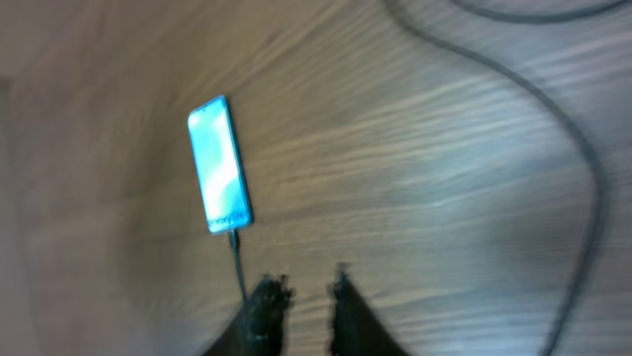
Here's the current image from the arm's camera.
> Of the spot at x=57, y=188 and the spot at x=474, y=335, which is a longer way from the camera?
The spot at x=57, y=188.
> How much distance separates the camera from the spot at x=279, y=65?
35.4cm.
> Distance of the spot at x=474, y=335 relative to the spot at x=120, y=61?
61.5cm.
